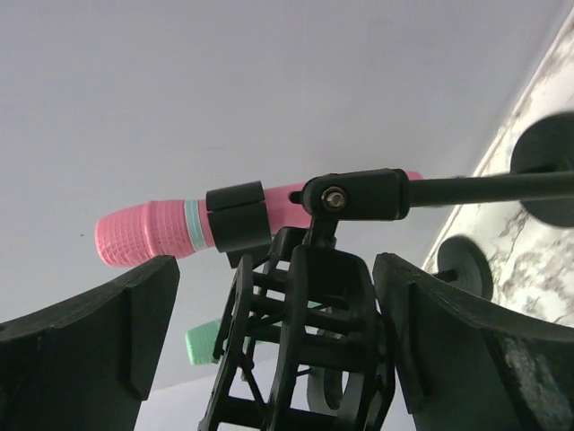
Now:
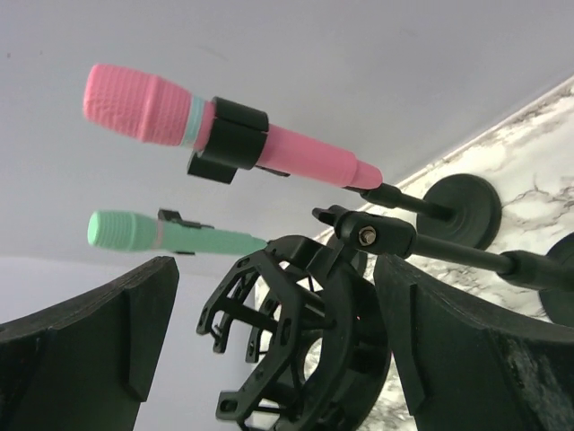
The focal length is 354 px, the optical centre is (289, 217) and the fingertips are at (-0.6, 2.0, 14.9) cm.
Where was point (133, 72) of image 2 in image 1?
[127, 210]
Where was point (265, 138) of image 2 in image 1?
[264, 206]
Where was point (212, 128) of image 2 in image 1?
[209, 224]
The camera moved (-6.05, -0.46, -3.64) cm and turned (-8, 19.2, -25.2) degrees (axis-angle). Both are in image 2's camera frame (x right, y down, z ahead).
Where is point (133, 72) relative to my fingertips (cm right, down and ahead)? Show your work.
In image 1: (127, 210)
Lens distortion: small
Corrected for the turn = (127, 210) rotated by (8, -19.2, 25.2) degrees = (-16, 34)
Shift in x = -16 - 133 = -149 px
Pixels from centre = -16 - 289 = -305 px
Depth = (focal length * move right - pixels from centre * move ahead) / shift = (354 * (-6.05) - (-305) * (-3.64)) / (-149) = (-2141.7 - 1110.2) / (-149) = -3251.9 / (-149) = 21.8 cm
Right of the camera: about -9.8 cm
Down from the camera: about -9.1 cm
From the fingertips = (right, down, depth) - fingertips = (-9.8, -9.1, 21.8) - (-0.6, 2.0, 14.9) = (-9.2, -11.1, 6.9) cm
If I closed now, would that point be between the fingertips? no
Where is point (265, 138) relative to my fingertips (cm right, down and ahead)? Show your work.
In image 1: (264, 206)
Lens distortion: small
Corrected for the turn = (264, 206) rotated by (8, -19.2, 25.2) degrees = (159, 116)
Shift in x = 159 - 265 = -106 px
Pixels from centre = 159 - 289 = -130 px
Depth = (focal length * move right - pixels from centre * move ahead) / shift = (354 * (-6.05) - (-130) * (-3.64)) / (-106) = (-2141.7 - 473.2) / (-106) = -2614.9 / (-106) = 24.7 cm
Right of the camera = (x - centre x) * depth / focal length = (265 - 289) * 24.7 / 354 = -1.7 cm
Down from the camera = (y - centre y) * depth / focal length = (138 - 217) * 24.7 / 354 = -5.5 cm
From the fingertips = (right, down, depth) - fingertips = (-1.7, -5.5, 24.7) - (-0.6, 2.0, 14.9) = (-1.1, -7.5, 9.8) cm
If I closed now, would that point be between the fingertips? no
